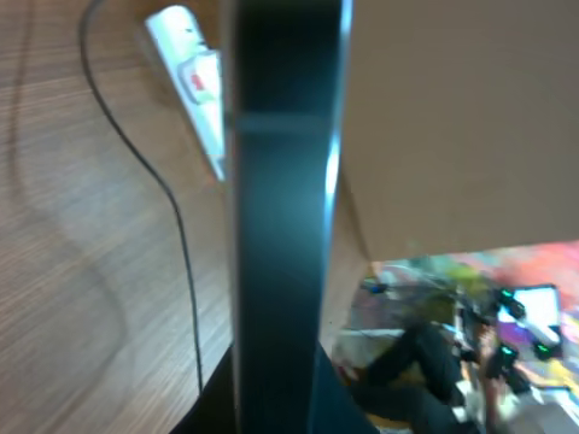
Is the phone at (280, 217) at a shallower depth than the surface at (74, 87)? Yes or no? yes
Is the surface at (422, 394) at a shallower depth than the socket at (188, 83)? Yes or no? no
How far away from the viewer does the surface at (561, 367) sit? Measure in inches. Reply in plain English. The depth of the surface at (561, 367) is 96.8 in.
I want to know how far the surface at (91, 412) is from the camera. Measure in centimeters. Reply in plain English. The distance from the camera to the surface at (91, 412) is 31.4 cm.
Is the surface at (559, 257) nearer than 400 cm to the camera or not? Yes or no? yes
